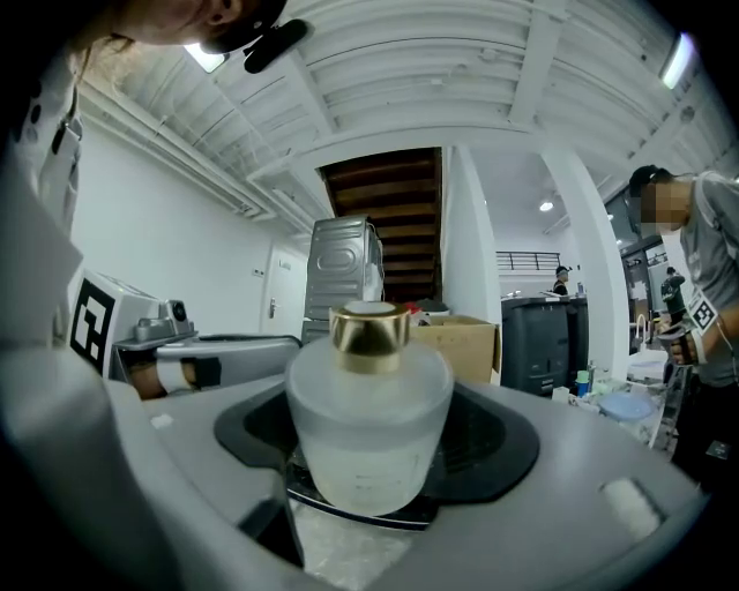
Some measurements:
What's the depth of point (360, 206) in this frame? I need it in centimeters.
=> 197.7 centimeters, roughly.
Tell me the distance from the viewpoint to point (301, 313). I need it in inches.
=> Somewhere near 133.1 inches.
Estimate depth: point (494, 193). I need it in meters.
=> Its depth is about 4.096 meters.
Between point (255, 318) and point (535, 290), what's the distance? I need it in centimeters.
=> I'd say 792.4 centimeters.
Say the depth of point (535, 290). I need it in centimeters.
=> That's 485.3 centimeters.
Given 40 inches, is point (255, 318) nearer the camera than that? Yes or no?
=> No
